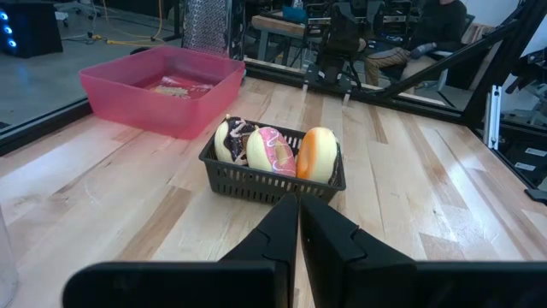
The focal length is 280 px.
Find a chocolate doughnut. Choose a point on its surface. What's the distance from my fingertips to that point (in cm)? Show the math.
Where the fingertips would meet: at (301, 205), depth ≈ 11.0 cm
Chocolate doughnut: at (234, 131), depth ≈ 31.8 cm
Forward = object depth - fingertip depth = 31.8 - 11.0 = 20.8 cm
Right of the fingertips ≈ -5.7 cm
Down from the fingertips ≈ -4.8 cm
Total distance = √(forward² + right² + down²) = √(20.8² + (-5.7)² + (-4.8)²) = 22.1 cm
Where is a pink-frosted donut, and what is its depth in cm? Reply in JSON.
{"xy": [270, 157], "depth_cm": 30.4}
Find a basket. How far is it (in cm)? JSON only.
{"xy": [242, 182], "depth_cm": 30.4}
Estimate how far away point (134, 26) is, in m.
4.673
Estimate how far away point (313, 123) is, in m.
0.545
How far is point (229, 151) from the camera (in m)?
0.306
